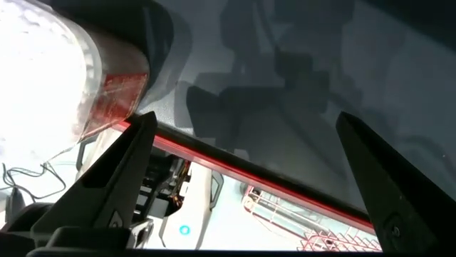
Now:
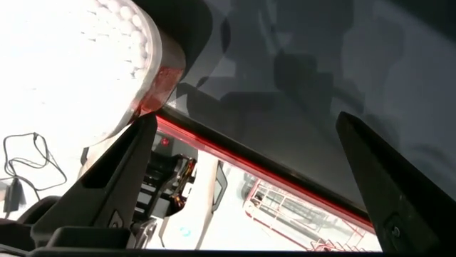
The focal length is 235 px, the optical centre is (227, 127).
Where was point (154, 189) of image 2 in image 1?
[151, 190]
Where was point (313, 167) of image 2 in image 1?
[280, 158]
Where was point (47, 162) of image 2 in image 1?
[45, 170]
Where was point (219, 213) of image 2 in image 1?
[217, 209]
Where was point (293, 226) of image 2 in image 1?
[293, 219]
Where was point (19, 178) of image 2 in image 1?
[18, 188]
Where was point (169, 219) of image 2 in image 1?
[168, 219]
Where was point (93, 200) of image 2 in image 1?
on the gripper
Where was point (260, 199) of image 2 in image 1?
[258, 194]
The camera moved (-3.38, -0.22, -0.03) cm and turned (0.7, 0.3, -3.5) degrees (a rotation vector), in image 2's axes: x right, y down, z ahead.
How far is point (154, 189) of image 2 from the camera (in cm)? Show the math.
Same point in image 1: (151, 190)
Lens distortion: small
Corrected for the turn = (151, 190) rotated by (-0.7, -0.3, 3.5) degrees = (146, 188)
Parallax in x = 146 − 154 = -8 px, too small to triangulate
Depth by eye ≈ 88.2 cm
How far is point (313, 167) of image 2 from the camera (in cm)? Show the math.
Same point in image 1: (280, 158)
Lens distortion: small
Corrected for the turn = (280, 158) rotated by (-0.7, -0.3, 3.5) degrees = (277, 164)
Parallax in x = 277 − 313 = -36 px
Pixels from centre = 277 − 227 = 50 px
Depth = (focal length × move right − pixels from centre × move ahead) / parallax = (235 × (-3.38) − 50 × (-0.03)) / (-36) = (-794.3 − (-1.5)) / (-36) = -792.8 / (-36) = 22.0 cm
